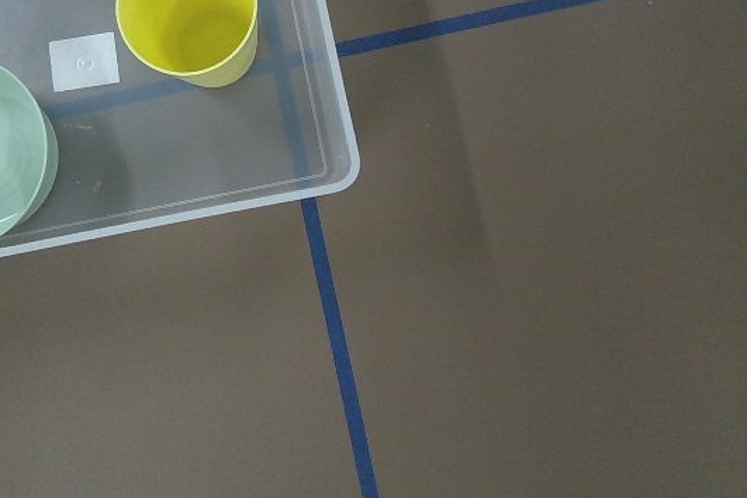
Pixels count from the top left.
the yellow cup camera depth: 413 millimeters.
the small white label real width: 44 millimeters.
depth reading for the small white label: 436 millimeters.
